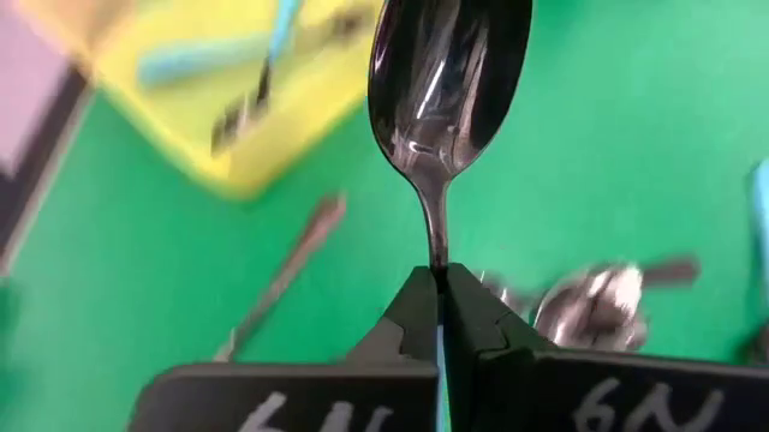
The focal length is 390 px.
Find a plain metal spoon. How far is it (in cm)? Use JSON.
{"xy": [449, 42], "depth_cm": 9.6}
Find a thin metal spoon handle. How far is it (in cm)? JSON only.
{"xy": [327, 216], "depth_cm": 24.3}
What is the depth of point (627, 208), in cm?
25.7
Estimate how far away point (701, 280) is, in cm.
24.3
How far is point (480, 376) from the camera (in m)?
0.064
